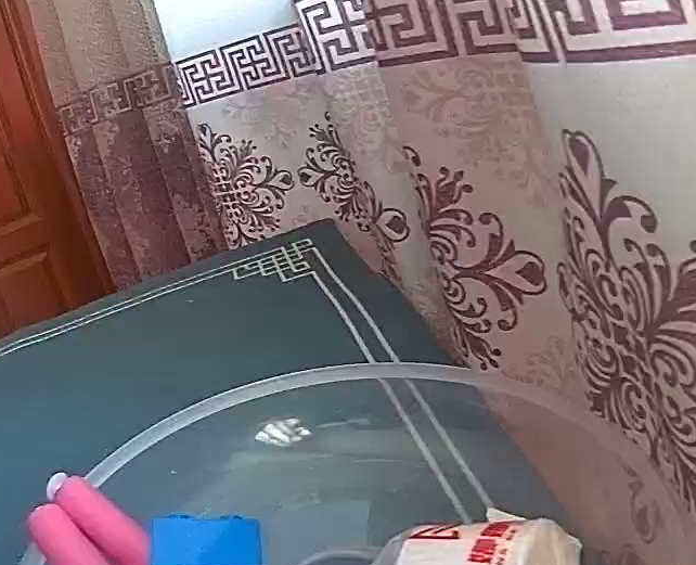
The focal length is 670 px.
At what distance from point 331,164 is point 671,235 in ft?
1.564

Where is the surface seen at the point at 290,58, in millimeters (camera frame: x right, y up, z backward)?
(-50, 206, -583)

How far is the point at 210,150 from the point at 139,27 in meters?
0.275

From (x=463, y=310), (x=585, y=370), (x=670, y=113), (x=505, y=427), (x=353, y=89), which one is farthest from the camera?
(x=353, y=89)

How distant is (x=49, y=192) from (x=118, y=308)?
3.001 feet

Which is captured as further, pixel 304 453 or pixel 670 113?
pixel 304 453

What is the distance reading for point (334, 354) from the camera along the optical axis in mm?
387

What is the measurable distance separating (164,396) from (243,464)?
132mm

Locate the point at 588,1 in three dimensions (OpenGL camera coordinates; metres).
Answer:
(0.057, 0.071, -0.146)

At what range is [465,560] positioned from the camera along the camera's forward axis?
0.499ft

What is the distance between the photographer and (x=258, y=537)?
0.582ft

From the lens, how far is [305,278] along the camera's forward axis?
52.6 cm

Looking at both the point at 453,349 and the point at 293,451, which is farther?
the point at 453,349

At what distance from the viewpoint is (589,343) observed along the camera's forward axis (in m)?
0.234

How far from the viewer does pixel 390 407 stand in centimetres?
29.0

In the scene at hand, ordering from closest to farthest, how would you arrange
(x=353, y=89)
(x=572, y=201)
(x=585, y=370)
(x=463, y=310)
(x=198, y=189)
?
(x=572, y=201) → (x=585, y=370) → (x=463, y=310) → (x=353, y=89) → (x=198, y=189)

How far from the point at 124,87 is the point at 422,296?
59.6cm

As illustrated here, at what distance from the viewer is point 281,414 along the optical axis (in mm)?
289

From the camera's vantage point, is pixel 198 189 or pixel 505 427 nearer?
pixel 505 427

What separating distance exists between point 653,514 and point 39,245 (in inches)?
55.33

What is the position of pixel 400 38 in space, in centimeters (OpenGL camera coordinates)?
(2.2, 10.4, -26.8)

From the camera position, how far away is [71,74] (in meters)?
0.885

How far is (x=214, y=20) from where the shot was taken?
1.965 ft
